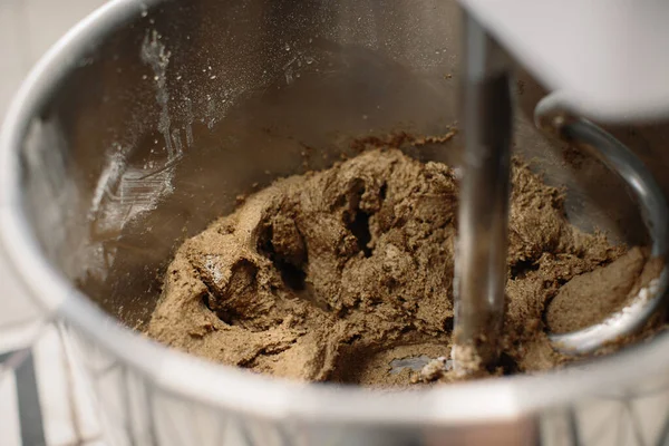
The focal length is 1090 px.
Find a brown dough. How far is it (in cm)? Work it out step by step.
Pixel: (377, 277)
Edges: (163, 293), (645, 260)
Size in the image = √((645 − 163)² + (293 − 260)²) = 483 px
True size ≈ 23.9 cm
Depth = focal length × true size ÷ size in the image = 1090 × 23.9 ÷ 483 = 53.9 cm
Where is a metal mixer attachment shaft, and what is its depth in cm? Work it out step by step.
Pixel: (483, 201)
Edges: (476, 368), (486, 34)
Size in the image = √((486 − 476)² + (368 − 34)²) = 334 px
True size ≈ 12.3 cm
Depth = focal length × true size ÷ size in the image = 1090 × 12.3 ÷ 334 = 40.1 cm
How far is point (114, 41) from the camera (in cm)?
47.3
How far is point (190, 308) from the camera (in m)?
0.512
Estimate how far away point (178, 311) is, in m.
0.507
